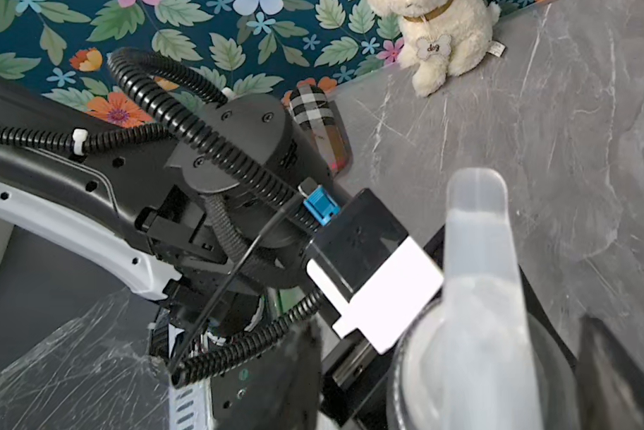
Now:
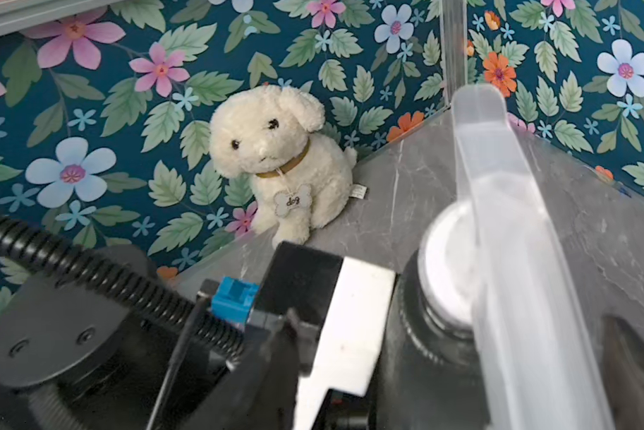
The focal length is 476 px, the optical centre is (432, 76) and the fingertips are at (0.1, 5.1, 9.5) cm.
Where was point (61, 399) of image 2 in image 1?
[224, 206]
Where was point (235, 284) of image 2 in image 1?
[326, 195]
